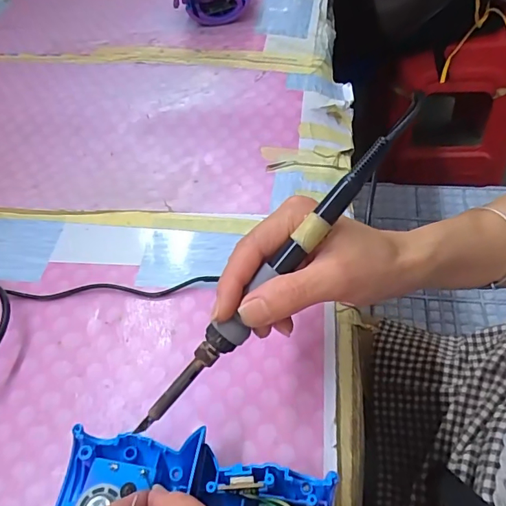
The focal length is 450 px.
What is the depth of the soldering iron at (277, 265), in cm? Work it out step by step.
Edge pixels: (421, 102), (132, 432)
True size across the line of sight ≈ 24.2 cm
Size in the image = sqrt((421 - 132)^2 + (432 - 102)^2) = 439 px
Distance = focal length * true size / size in the image = 450 * 24.2 / 439 = 24.8 cm
